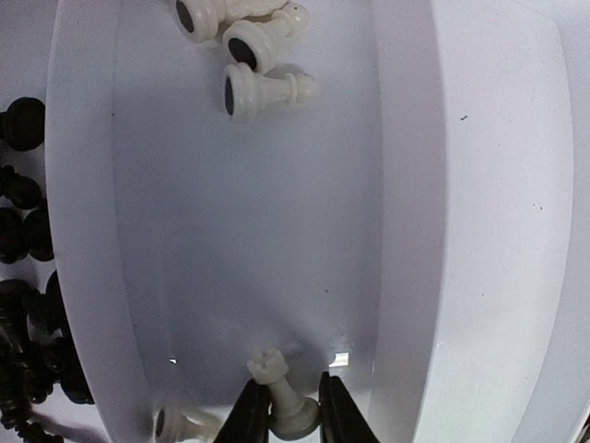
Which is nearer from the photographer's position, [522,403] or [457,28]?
[457,28]

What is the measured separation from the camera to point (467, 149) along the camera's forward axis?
0.092 meters

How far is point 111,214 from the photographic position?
80mm

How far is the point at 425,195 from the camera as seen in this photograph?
0.304 feet

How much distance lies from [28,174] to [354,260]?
0.107 m

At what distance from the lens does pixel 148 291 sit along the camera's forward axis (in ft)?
0.285

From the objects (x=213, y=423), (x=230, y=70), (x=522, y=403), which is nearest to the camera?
(x=230, y=70)

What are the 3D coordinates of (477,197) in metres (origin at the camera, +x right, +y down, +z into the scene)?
(0.066, -0.009, 0.095)

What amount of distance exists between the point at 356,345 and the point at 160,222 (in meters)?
0.072

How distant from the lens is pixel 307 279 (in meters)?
0.092

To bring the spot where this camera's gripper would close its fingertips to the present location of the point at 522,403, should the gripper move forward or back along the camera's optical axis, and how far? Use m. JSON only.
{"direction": "forward", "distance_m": 0.024}

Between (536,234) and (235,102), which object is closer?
(235,102)

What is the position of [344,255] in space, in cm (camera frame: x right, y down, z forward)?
(1.7, 0.9, 9.2)

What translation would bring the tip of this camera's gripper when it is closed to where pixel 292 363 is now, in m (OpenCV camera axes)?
(-0.001, -0.009, 0.003)

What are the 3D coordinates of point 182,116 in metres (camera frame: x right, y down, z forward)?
(-0.029, -0.029, 0.081)

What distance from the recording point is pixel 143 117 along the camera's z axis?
80 mm

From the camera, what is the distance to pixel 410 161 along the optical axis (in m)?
0.091

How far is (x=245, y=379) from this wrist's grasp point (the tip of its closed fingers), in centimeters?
1.6

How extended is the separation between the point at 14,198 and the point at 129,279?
46 millimetres

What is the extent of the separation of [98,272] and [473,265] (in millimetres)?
118

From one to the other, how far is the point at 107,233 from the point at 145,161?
0.023 meters

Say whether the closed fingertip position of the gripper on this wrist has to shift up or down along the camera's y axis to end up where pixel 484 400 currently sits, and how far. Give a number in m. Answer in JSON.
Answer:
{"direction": "down", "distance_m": 0.028}

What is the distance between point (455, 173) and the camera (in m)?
0.093

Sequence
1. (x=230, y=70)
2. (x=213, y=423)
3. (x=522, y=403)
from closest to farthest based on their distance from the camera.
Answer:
(x=230, y=70) → (x=213, y=423) → (x=522, y=403)

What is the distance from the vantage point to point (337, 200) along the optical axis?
0.293ft

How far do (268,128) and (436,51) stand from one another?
0.206 ft
